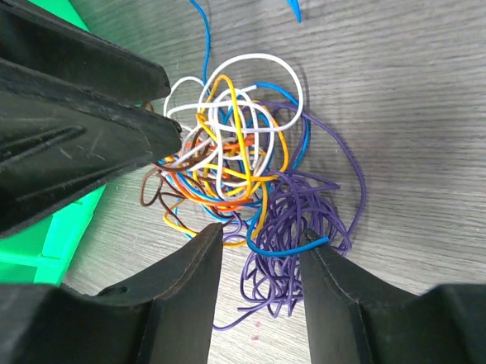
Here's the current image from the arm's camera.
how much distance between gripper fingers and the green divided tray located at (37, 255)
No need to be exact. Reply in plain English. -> approx 31 centimetres
